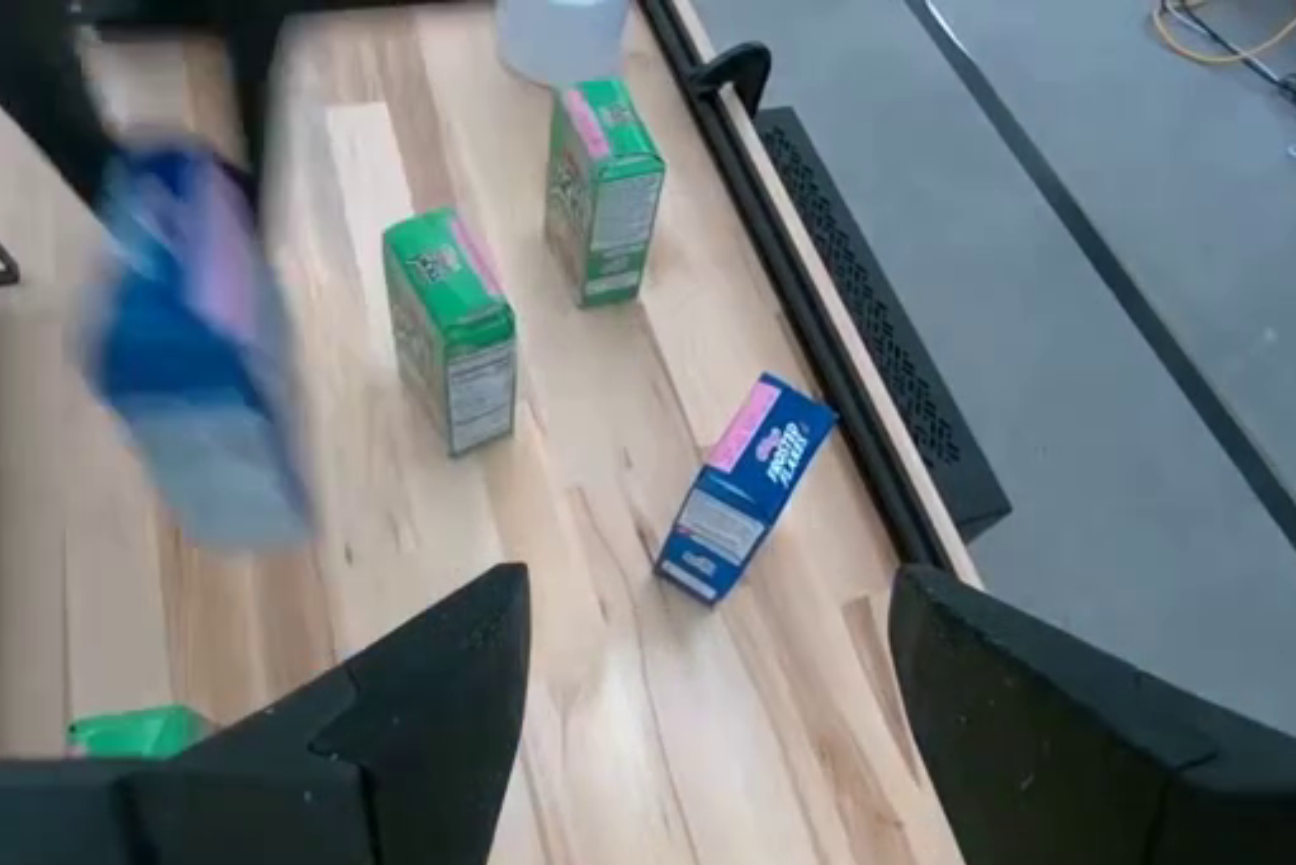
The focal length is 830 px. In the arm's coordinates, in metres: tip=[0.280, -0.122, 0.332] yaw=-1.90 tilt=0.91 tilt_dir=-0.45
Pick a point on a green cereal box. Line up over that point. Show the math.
Green cereal box: at (604, 186)
Going straight down, the gripper lands at: (556, 858)
Offset right in the picture: about 0.000 m
Offset up in the picture: about 0.324 m
Picture right, in the arm's axes = (cos(yaw), sin(yaw)) = (cos(-1.90), sin(-1.90)) = (-0.323, -0.946)
Picture up, in the arm's axes = (-sin(yaw), cos(yaw)) = (0.946, -0.323)
Move = offset right * picture right + offset up * picture up = 0.000 * (-0.323, -0.946) + 0.324 * (0.946, -0.323) = (0.307, -0.105) m
Target = tip + move = (0.280, -0.122) + (0.307, -0.105) = (0.587, -0.227) m
Length of the move = sqrt(0.307^2 + (-0.105)^2) = 0.324 m
Lined up to begin with (within 0.02 m)? 0.324 >= 0.02, so no
